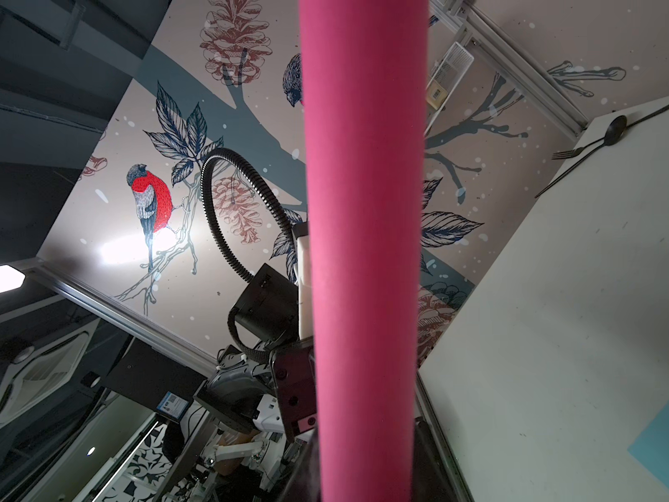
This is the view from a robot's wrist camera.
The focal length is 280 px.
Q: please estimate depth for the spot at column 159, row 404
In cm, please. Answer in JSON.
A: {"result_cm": 87.7}
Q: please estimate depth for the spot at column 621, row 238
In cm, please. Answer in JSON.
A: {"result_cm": 39.5}
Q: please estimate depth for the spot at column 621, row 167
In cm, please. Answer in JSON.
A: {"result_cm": 46.0}
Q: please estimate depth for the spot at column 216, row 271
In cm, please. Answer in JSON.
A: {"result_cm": 77.6}
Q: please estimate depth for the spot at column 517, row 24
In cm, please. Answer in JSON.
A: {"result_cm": 57.8}
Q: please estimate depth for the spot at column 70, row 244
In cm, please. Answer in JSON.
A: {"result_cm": 76.9}
